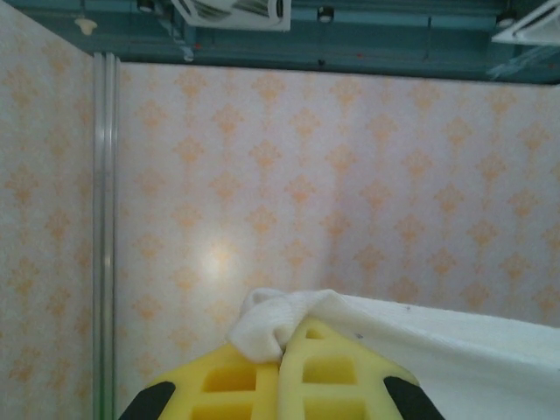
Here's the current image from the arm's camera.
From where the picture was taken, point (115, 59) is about 0.57m away.
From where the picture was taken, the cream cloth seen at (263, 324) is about 0.07m away.
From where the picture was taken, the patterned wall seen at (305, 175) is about 0.64m away.
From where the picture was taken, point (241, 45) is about 2.35m away.
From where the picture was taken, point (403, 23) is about 2.32m away.
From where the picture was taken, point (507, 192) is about 0.65m away.
